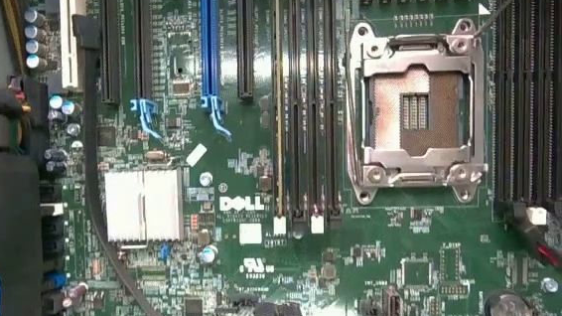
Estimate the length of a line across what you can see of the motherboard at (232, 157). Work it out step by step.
Real span ≈ 26.3 cm
Opposite edges: (48, 157), (496, 157)
Apparent span = 496 − 48 = 448 px
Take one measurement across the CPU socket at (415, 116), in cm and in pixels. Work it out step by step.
Real span ≈ 8.4 cm
Opposite edges: (413, 35), (417, 186)
Apparent span = √((417 − 413)² + (186 − 35)²) = 151 px
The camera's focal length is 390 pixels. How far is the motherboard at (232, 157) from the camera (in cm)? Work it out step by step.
Distance from the camera = focal length × real span ÷ apparent span = 390 × 26.3 ÷ 448 = 22.9 cm
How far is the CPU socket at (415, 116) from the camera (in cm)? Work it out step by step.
Distance from the camera = focal length × real span ÷ apparent span = 390 × 8.4 ÷ 151 = 21.7 cm
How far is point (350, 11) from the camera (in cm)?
22.4
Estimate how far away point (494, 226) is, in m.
0.223
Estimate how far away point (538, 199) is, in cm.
21.5
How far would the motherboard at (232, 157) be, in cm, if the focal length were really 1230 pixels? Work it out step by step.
Distance from the camera = focal length × real span ÷ apparent span = 1230 × 26.3 ÷ 448 = 72.2 cm
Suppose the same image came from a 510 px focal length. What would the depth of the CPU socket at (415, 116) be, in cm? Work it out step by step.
Distance from the camera = focal length × real span ÷ apparent span = 510 × 8.4 ÷ 151 = 28.4 cm
